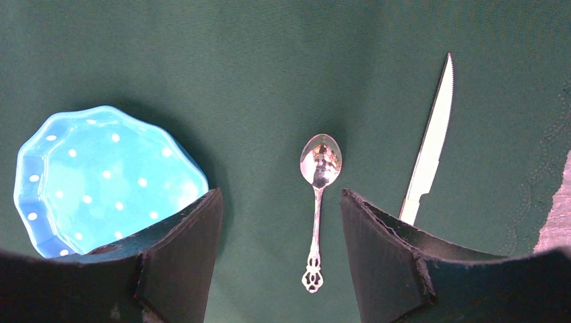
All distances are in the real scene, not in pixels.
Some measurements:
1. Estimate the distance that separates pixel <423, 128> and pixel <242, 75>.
155 mm
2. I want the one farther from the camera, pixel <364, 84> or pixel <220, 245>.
pixel <220, 245>
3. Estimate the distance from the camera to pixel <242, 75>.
240 mm
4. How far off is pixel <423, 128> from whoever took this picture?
237 mm
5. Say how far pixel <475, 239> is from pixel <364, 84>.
171 mm
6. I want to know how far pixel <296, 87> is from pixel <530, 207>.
224 mm
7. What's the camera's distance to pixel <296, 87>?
238 mm
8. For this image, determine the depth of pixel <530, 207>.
246 mm
